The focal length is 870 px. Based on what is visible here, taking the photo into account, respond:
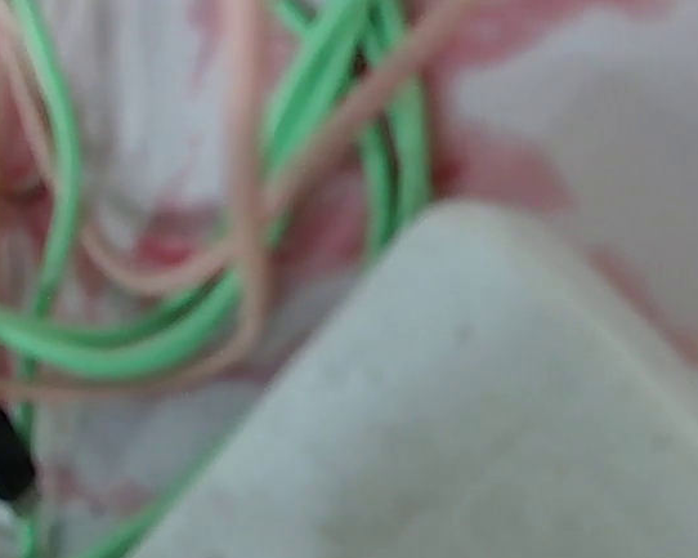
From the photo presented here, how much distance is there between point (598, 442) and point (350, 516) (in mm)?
25

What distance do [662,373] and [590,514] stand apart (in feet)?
0.046

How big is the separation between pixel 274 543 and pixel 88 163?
0.296ft

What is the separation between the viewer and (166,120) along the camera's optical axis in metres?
0.141

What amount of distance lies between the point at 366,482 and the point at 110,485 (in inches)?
3.25

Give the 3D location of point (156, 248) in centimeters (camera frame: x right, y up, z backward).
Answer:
(-3.2, 0.5, -14.2)

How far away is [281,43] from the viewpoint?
131 mm

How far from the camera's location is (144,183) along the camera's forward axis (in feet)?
0.470

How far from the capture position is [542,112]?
0.113 meters

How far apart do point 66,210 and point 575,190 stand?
0.280ft

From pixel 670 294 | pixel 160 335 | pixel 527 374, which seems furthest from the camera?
pixel 160 335

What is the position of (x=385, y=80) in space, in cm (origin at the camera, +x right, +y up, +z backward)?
(0.5, 2.8, -11.8)

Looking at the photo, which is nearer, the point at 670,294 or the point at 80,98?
the point at 670,294

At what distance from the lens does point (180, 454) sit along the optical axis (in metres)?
0.139

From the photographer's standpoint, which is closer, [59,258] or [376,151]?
[376,151]

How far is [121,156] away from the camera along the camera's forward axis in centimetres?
14.6

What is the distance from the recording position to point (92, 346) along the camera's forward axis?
5.36 inches

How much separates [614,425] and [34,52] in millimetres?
121

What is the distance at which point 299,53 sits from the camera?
122mm

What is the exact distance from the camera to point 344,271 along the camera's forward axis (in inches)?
4.98

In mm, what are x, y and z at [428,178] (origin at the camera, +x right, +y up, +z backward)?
(11, 14, -119)

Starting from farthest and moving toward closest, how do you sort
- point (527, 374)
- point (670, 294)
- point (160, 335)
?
point (160, 335), point (670, 294), point (527, 374)

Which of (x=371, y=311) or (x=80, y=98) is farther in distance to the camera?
(x=80, y=98)
